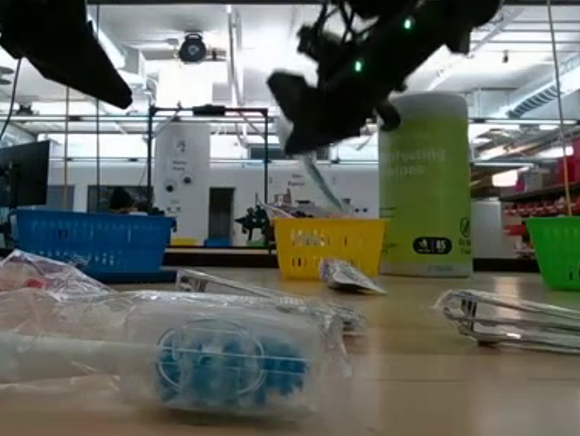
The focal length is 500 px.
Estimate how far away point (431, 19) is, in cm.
42.9
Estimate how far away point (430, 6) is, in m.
0.433
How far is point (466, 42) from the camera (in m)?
0.437
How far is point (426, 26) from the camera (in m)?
0.432
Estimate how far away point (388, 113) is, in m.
0.545
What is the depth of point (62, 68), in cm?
34.5
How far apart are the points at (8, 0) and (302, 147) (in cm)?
33.8
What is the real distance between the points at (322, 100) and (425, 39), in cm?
10.2
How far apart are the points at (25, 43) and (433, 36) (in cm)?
33.0
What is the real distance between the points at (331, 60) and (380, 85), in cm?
5.8
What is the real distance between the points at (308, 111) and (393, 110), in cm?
15.0
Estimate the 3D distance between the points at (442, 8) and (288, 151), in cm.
21.2
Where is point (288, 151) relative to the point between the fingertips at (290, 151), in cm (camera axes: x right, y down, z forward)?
-0.3, 0.1, -0.8
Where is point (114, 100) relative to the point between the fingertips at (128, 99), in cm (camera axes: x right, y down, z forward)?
-1.4, -0.2, 1.6
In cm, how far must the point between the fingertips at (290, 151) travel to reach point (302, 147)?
3.4
